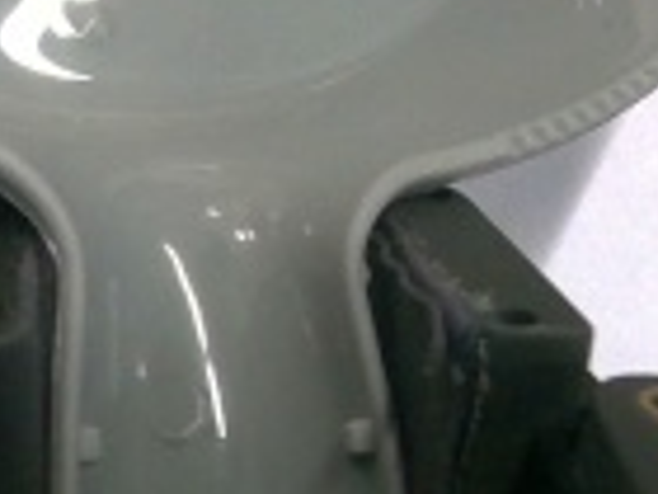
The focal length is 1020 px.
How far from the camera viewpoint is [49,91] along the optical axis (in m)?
0.115

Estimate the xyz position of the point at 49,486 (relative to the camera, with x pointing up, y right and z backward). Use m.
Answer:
(-0.020, -0.024, -0.083)

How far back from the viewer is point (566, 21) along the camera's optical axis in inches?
5.28

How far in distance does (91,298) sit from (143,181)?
0.015m

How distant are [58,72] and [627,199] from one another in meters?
0.085

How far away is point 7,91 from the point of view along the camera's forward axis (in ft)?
0.370

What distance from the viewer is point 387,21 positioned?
13.7 cm

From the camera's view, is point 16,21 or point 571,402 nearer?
point 571,402

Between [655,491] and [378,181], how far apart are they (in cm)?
4.3

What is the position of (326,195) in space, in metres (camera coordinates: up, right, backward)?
(0.005, -0.001, -0.104)

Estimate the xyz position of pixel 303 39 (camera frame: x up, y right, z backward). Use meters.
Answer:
(0.026, -0.004, -0.132)

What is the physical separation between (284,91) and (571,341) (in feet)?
0.187

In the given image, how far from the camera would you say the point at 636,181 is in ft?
0.528

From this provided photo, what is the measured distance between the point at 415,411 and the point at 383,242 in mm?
18

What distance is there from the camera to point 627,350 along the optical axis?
5.95 inches

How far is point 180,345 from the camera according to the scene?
9.3 cm

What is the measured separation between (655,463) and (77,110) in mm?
71

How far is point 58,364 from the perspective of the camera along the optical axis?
0.086 metres

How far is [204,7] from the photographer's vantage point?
12.8 cm
